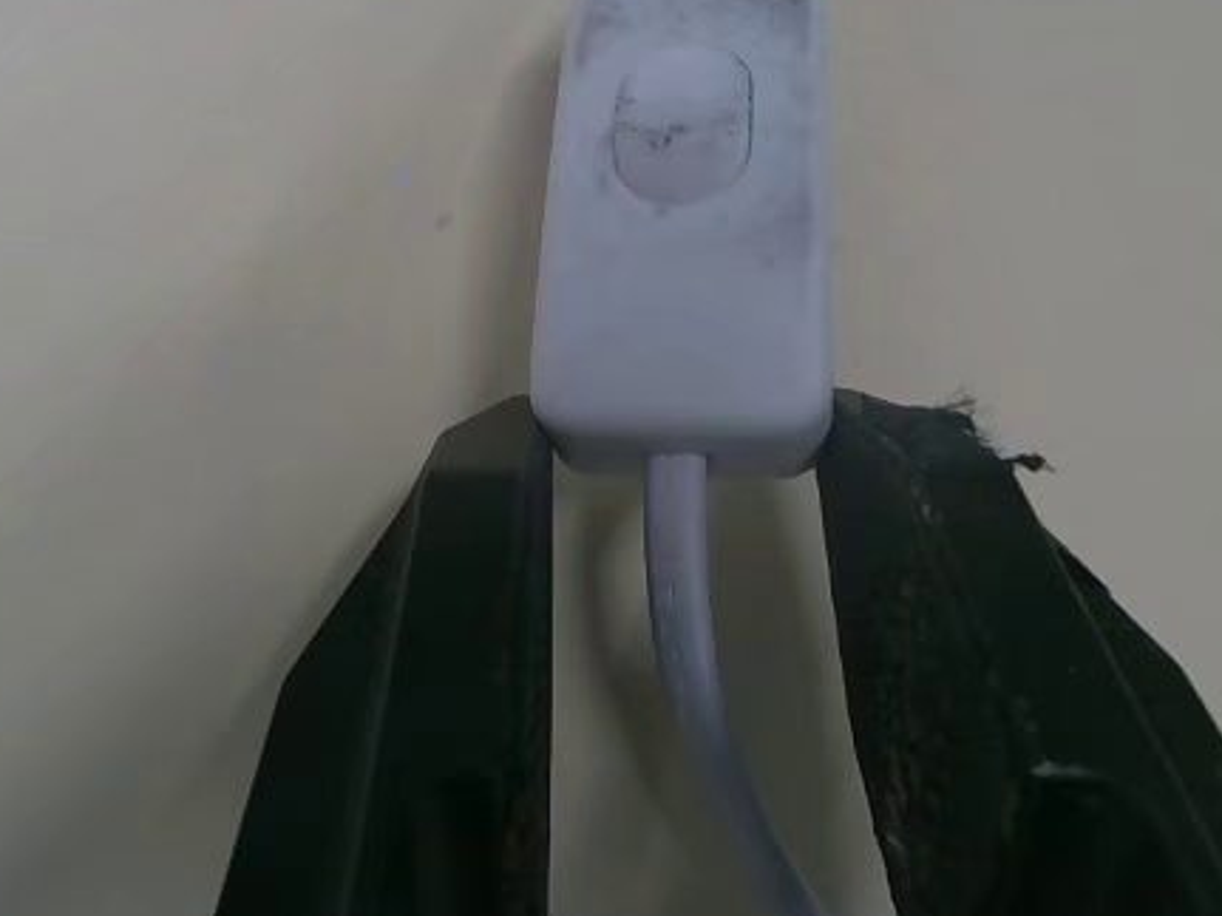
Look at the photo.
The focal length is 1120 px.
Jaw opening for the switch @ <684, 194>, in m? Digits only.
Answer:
0.012
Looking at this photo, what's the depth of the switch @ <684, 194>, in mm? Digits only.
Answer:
92
